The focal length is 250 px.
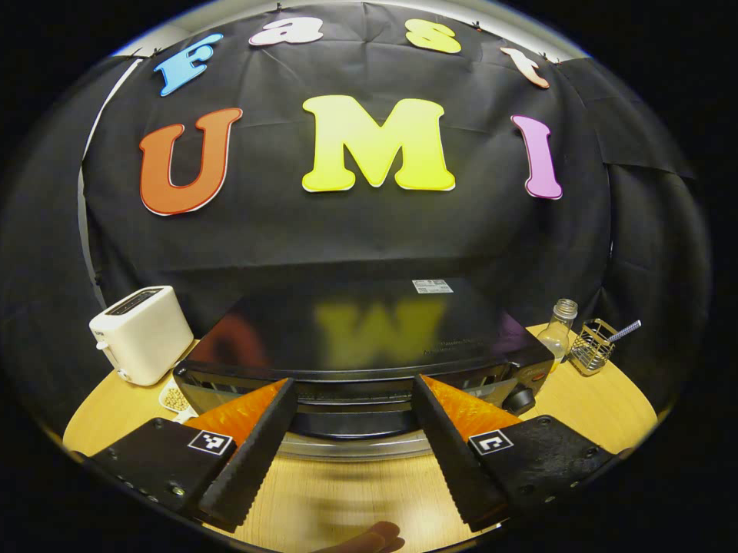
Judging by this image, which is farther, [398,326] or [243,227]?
[243,227]

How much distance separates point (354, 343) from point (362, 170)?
41.5 centimetres

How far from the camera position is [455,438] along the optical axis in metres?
0.071

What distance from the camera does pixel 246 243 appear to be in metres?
0.461

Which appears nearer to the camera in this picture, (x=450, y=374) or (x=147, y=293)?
(x=450, y=374)

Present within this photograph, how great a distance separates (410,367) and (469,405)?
0.061 meters

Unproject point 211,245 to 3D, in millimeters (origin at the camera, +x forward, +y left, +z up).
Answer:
(448, 337, 79)

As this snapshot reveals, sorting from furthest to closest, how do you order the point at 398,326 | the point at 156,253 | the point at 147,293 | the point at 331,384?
the point at 156,253, the point at 147,293, the point at 398,326, the point at 331,384

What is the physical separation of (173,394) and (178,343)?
150 mm

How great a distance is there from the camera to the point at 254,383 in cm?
14.0

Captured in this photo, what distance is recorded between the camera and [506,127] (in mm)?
447

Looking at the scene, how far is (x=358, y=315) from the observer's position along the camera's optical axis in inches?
9.14

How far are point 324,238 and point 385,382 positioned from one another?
389mm

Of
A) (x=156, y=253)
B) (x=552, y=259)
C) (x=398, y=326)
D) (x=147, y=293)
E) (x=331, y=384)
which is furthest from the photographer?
(x=552, y=259)

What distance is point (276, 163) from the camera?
0.437 metres

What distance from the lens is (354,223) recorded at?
485mm

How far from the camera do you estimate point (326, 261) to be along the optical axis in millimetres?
490

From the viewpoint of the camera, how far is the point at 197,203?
0.422 m

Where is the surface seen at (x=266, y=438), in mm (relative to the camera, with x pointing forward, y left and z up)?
(78, 44, -81)

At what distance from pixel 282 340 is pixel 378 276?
0.337 meters

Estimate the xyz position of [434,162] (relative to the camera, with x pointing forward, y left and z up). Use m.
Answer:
(0.476, -0.147, 0.286)

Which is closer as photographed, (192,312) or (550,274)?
(192,312)

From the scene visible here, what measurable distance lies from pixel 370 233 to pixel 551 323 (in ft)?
1.244
